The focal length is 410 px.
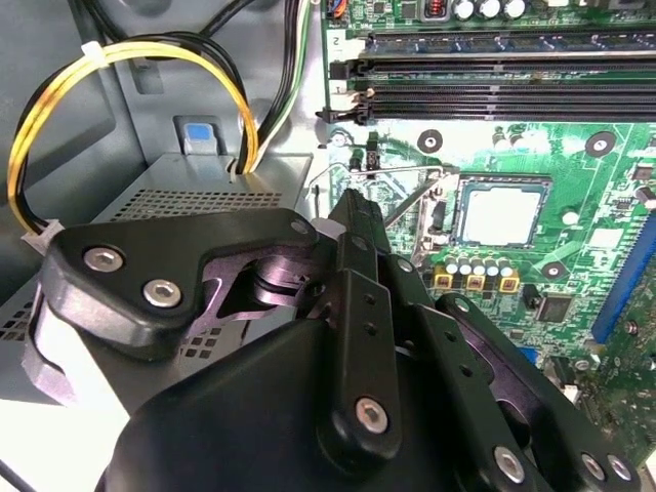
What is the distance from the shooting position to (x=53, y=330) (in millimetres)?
71

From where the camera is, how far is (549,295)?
0.238 metres

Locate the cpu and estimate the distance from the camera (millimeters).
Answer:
(502, 214), 204 millimeters

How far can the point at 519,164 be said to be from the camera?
0.194 metres

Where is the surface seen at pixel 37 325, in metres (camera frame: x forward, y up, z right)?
(0.076, -0.016, -0.055)

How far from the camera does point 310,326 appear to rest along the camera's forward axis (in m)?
0.086

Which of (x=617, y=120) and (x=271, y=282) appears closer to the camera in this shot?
(x=271, y=282)

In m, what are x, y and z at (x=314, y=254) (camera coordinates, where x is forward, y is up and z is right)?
(0.116, -0.003, -0.004)

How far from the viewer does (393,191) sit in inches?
8.38

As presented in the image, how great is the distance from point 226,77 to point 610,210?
0.192 m

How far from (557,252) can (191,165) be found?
0.204 meters

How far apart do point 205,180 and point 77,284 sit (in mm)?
143

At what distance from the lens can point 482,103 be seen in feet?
0.574

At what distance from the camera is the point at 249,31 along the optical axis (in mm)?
185

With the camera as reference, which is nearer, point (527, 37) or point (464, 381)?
point (464, 381)

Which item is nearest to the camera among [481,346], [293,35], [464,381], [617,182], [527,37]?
[464,381]

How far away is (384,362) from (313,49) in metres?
0.154

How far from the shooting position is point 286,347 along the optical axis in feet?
0.255
